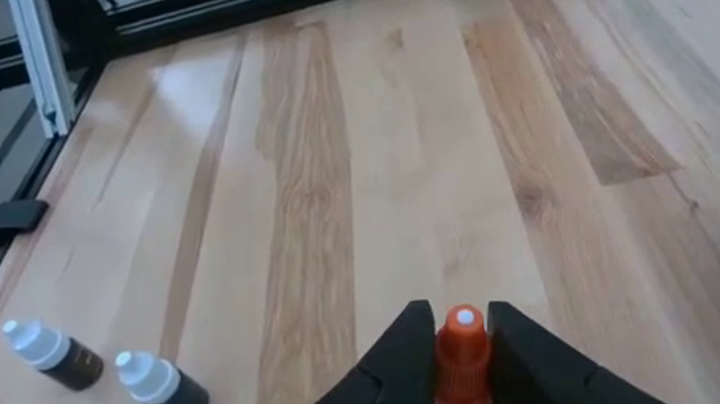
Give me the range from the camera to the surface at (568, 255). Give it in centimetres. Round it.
23 centimetres.
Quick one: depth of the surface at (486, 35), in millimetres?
373 millimetres.
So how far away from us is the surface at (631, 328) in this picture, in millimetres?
197 millimetres.
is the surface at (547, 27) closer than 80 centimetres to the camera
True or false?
True.
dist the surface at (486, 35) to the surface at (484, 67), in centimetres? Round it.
4 centimetres.
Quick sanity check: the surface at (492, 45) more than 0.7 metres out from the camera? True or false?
False.
